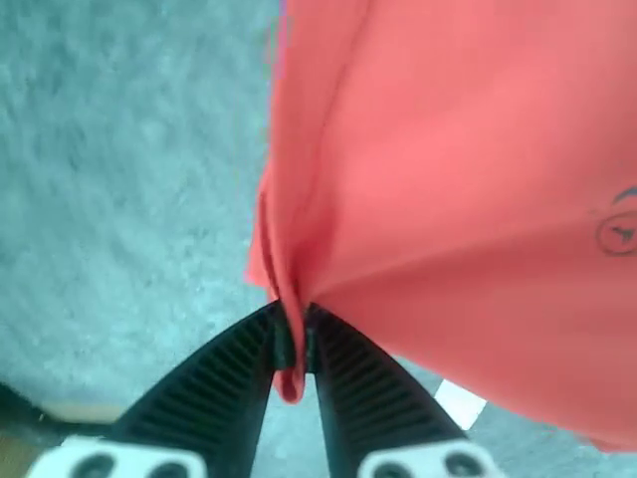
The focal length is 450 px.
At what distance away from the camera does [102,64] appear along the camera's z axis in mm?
128

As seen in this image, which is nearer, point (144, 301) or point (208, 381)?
point (208, 381)

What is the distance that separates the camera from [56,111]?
5.44 inches

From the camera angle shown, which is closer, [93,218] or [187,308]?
[93,218]

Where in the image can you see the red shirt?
[448, 169]

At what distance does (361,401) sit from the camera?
94mm

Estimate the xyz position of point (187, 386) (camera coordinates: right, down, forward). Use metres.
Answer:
(-0.029, 0.030, 0.093)

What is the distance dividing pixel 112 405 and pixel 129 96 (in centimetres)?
17.1

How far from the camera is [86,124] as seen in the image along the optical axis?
140 millimetres

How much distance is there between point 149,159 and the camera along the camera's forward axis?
144 mm

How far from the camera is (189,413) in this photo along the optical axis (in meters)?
0.09

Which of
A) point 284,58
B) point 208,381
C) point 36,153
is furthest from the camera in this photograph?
point 36,153

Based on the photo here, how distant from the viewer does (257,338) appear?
0.11m

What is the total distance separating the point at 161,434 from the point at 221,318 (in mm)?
105

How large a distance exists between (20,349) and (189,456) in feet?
0.61

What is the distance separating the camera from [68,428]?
0.828ft

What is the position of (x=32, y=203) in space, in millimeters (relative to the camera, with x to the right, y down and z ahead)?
(-105, -13, 160)

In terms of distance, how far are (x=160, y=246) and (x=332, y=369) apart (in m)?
0.09
